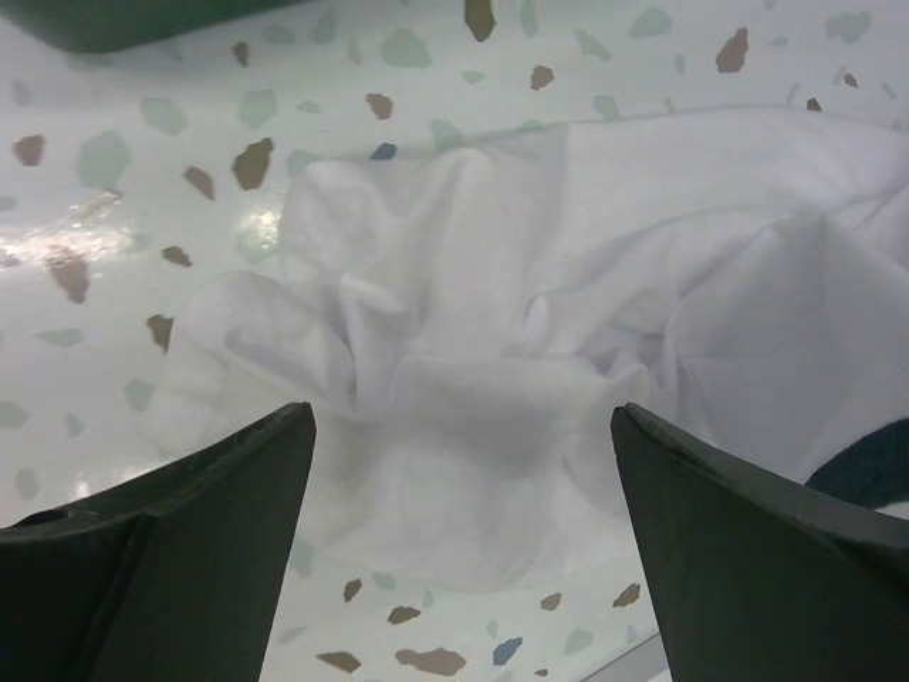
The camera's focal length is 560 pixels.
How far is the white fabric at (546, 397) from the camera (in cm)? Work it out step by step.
Real size ≈ 19.0 cm
Edge pixels: (507, 137), (572, 570)
Size in pixels = √((572 − 507)² + (570 − 137)²) = 438 px
Depth = focal length × real size / size in pixels = 560 × 19.0 / 438 = 24.3 cm
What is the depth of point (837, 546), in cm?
6.1
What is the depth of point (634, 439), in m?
0.134
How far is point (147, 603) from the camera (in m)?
0.074
